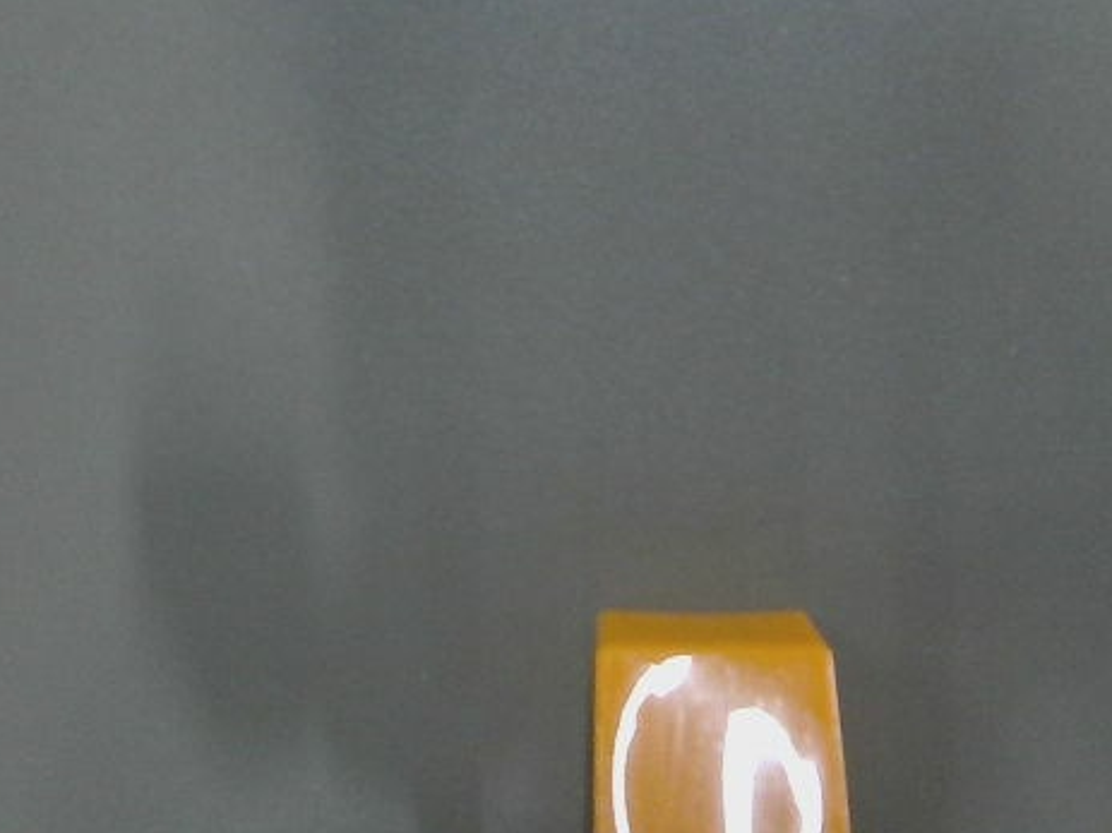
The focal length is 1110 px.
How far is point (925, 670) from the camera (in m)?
0.163
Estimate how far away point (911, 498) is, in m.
0.164
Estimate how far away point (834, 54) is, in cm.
16.5
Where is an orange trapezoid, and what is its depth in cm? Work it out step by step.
Location: (716, 742)
Edge pixels: (592, 744), (841, 744)
Size in the image = 841 - 592 = 249 px
Real size ≈ 3.1 cm
Depth = focal length × real size / size in the image = 1110 × 3.1 / 249 = 13.8 cm
